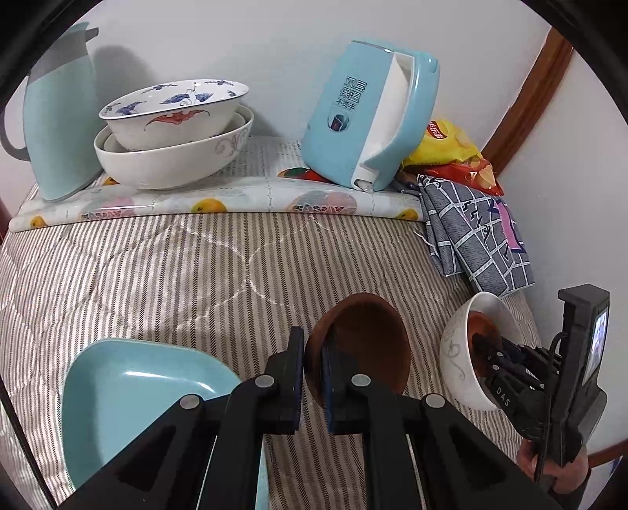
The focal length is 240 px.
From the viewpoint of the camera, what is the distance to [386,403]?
0.064 metres

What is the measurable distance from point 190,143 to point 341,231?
0.186m

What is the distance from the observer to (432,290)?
0.265 metres

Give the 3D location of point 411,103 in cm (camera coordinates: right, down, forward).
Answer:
(9.6, -15.8, 17.0)

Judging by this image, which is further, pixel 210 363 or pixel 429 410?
pixel 210 363

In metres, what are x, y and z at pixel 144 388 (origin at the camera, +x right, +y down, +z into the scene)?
(-0.116, 0.082, 0.125)

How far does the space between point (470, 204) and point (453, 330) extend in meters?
0.214

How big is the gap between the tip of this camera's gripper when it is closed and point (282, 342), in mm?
66

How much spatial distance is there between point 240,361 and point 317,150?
26.5 centimetres

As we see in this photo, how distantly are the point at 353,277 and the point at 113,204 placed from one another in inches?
10.68

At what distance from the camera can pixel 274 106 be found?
1.058 ft

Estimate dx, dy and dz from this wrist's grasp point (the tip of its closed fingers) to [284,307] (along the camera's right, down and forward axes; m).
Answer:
(-0.022, -0.004, 0.075)

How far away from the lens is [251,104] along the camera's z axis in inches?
12.13

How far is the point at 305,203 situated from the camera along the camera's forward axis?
25.2 cm

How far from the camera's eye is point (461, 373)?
159 millimetres

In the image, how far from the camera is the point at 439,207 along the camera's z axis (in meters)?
0.268

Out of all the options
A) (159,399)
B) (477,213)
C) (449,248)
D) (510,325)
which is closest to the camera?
(159,399)

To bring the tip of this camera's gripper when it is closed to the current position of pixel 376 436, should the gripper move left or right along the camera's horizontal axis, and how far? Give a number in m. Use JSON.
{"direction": "right", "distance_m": 0.018}

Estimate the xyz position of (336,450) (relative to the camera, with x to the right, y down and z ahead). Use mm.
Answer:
(21, 139, 150)

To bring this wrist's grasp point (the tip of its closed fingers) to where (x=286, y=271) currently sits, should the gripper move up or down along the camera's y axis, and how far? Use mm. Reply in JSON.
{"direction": "up", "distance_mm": 35}

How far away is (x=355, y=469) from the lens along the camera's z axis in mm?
142

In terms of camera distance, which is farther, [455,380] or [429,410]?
[455,380]

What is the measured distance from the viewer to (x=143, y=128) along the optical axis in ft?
0.488

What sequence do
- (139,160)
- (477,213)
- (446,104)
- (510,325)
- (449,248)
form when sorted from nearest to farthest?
1. (139,160)
2. (510,325)
3. (449,248)
4. (477,213)
5. (446,104)

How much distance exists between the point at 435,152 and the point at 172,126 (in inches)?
15.08

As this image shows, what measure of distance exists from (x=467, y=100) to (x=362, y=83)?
1.144ft

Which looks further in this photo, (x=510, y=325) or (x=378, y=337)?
(x=510, y=325)
